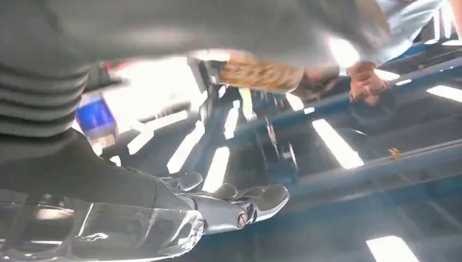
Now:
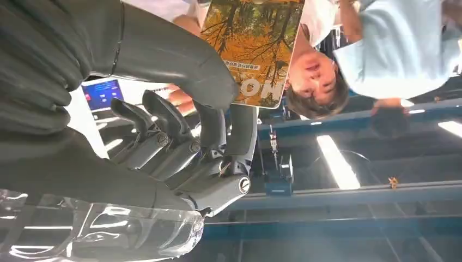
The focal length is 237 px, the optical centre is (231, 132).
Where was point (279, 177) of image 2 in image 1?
[283, 166]
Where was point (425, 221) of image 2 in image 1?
[432, 184]
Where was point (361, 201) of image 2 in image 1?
[366, 176]
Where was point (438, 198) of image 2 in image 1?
[440, 160]
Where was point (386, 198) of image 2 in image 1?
[390, 170]
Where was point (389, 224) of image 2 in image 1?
[398, 193]
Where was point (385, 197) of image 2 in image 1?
[389, 168]
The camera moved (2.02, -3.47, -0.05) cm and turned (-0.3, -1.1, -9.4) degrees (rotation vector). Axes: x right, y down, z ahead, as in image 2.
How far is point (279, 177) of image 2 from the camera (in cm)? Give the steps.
Match in image 1: (283, 166)
Lens distortion: small
Corrected for the turn = (283, 166) rotated by (0.3, 1.1, 9.4) degrees = (282, 173)
Shift in y = 173 − 177 = -4 px, too small to triangulate
Estimated depth ≈ 222.6 cm
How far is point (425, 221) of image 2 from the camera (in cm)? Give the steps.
Match in image 1: (432, 184)
Lens distortion: small
Corrected for the turn = (432, 184) rotated by (0.3, 1.1, 9.4) degrees = (428, 217)
Shift in y = 217 − 221 = -4 px, too small to triangulate
Estimated depth ≈ 188.7 cm
